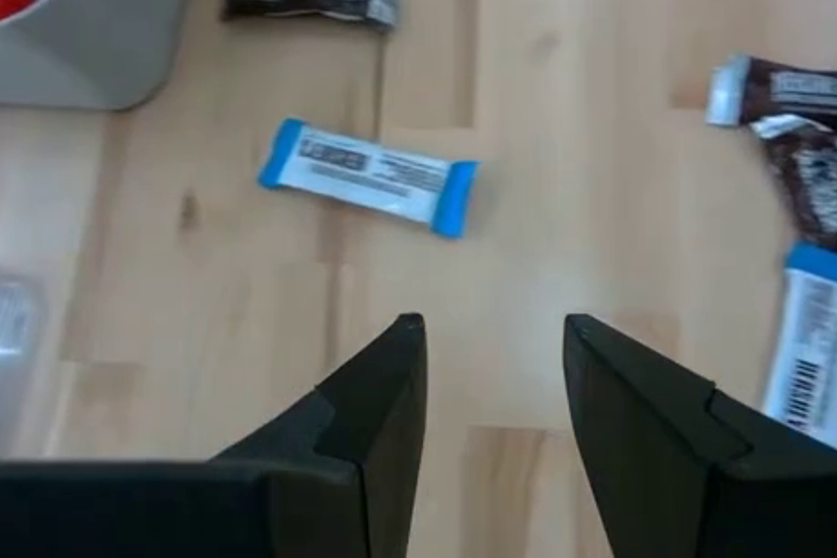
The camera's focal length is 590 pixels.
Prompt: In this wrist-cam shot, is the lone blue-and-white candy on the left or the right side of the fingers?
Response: left

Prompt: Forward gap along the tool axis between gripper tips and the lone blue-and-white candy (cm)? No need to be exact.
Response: 15 cm

